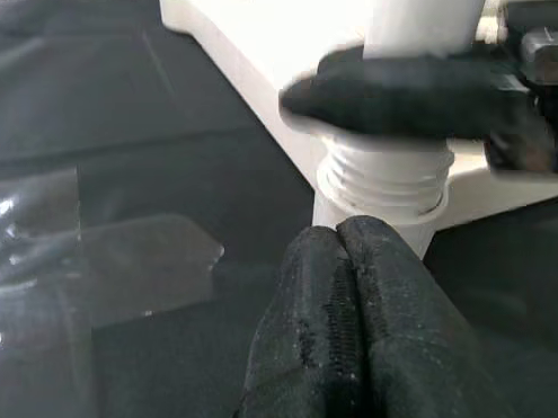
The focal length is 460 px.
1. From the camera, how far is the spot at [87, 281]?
Depth: 7.9 in.
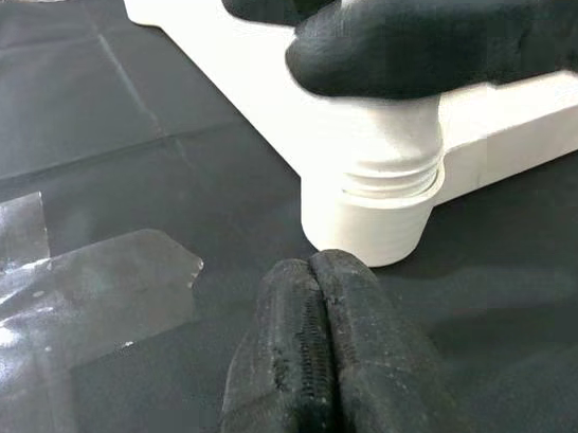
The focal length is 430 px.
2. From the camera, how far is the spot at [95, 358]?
Depth: 5.9 in.
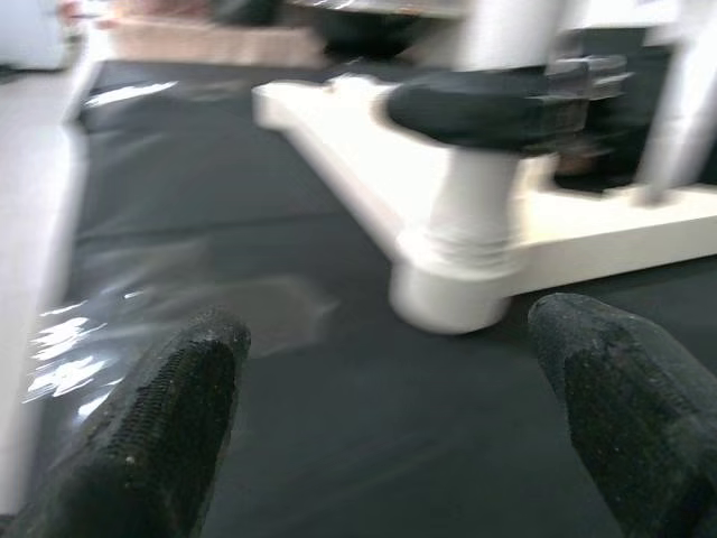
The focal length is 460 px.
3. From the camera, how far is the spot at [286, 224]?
Depth: 12.6 in.
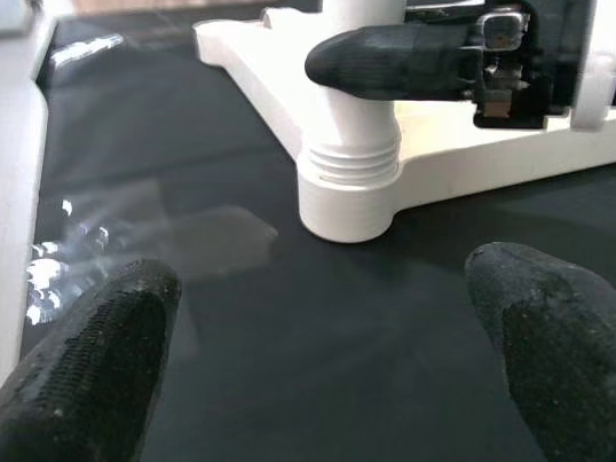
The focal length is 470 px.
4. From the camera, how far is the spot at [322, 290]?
Depth: 9.4 in.
